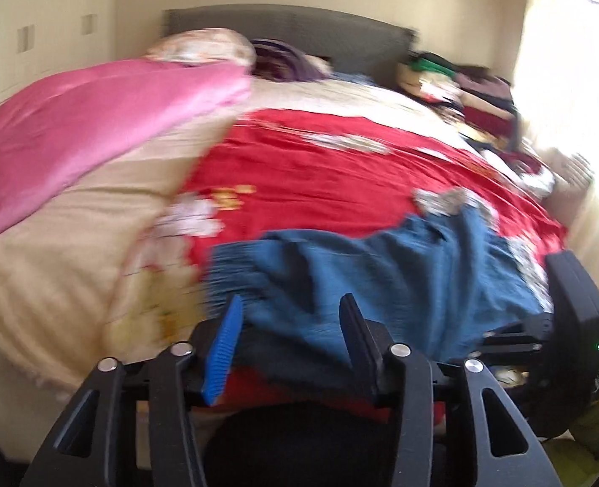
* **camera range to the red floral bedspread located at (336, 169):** 427 mm.
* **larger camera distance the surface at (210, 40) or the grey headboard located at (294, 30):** The grey headboard located at (294, 30).
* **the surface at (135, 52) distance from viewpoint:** 1600 mm.
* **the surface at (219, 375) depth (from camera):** 75 mm.
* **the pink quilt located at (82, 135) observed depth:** 345 mm.
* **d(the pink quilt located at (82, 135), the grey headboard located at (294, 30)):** 1908 mm.
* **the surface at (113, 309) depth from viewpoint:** 203 mm.
